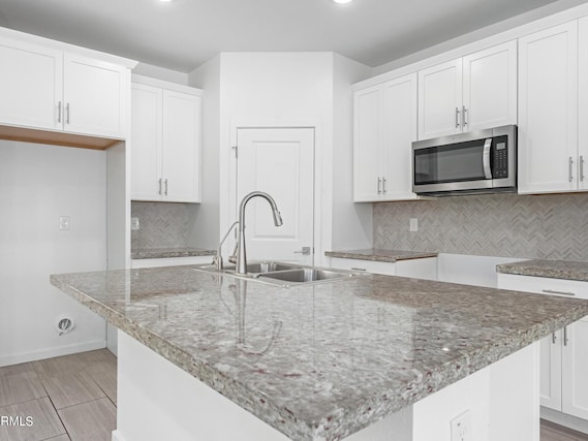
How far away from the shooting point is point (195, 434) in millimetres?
1279

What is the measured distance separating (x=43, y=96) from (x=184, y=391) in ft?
8.06

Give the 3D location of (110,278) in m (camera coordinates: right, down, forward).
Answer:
(-0.73, 0.23, 1.63)

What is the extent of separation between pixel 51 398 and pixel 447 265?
3.03 metres

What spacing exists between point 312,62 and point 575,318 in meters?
3.14

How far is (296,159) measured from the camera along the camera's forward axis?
3.66m

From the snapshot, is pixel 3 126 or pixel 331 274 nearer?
pixel 331 274

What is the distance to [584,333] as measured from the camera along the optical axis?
86.4 inches

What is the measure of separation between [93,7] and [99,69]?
0.41m

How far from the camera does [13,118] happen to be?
2705 mm

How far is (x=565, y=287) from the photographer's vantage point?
2252 millimetres

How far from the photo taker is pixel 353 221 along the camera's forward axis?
3.83 m

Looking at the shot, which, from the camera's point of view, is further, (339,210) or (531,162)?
(339,210)

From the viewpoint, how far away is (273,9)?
9.78 ft

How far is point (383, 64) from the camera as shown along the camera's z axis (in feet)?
13.1

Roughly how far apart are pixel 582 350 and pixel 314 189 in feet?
7.21

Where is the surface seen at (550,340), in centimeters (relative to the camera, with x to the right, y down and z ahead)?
(143, 67, 231)

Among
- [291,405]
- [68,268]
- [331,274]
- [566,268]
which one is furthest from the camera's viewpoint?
[68,268]

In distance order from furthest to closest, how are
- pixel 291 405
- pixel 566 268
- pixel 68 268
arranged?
pixel 68 268 > pixel 566 268 > pixel 291 405

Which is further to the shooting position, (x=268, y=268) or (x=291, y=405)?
(x=268, y=268)

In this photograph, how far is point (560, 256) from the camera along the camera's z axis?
277 cm

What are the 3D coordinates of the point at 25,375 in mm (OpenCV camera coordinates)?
(-1970, 1136, 3011)

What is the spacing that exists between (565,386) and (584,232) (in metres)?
1.00
